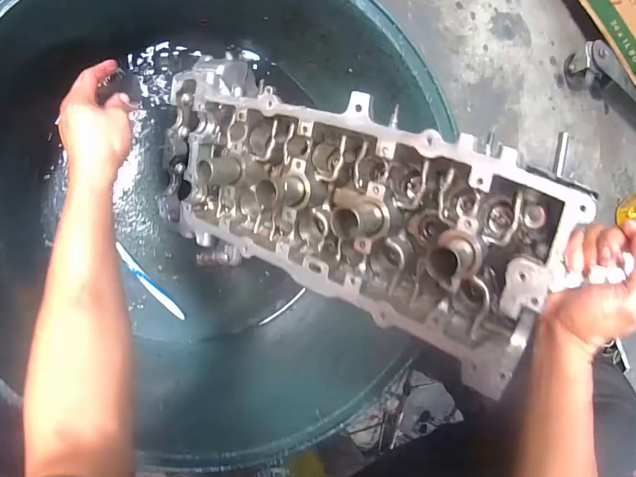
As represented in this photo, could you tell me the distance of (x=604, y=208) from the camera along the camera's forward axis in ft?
2.767

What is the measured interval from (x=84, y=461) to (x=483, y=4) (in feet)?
2.913

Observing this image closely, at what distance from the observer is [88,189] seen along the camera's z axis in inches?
13.34

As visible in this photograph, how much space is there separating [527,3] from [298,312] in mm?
746

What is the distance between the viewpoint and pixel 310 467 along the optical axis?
2.197ft

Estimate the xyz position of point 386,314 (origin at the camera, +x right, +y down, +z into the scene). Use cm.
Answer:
(6.1, 6.6, 38.8)

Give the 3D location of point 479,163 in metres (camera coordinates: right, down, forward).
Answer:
(0.125, -0.060, 0.324)

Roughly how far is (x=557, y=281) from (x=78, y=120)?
16.83 inches

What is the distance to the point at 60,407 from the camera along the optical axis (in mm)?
264

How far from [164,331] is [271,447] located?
273mm

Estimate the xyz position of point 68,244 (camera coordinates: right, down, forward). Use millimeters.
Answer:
(-203, 1, 323)

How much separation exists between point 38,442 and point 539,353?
15.41 inches

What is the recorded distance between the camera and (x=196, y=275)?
631mm

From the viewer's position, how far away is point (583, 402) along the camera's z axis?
0.281 metres

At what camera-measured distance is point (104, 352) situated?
30.0 centimetres

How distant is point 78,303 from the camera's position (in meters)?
0.302

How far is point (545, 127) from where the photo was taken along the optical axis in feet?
2.531
